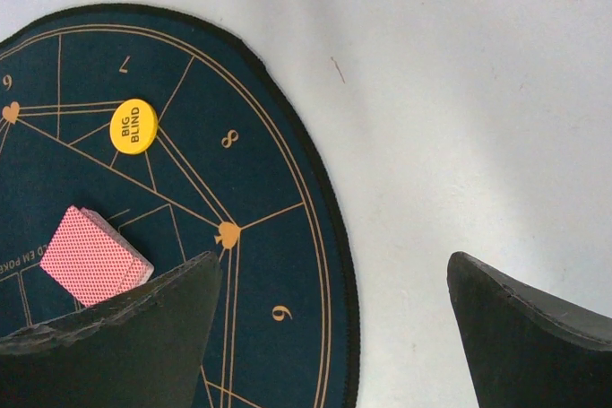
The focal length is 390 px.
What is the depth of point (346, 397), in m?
0.275
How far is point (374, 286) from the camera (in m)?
0.281
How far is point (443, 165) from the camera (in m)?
0.273
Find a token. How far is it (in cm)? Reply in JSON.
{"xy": [133, 125], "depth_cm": 34.6}
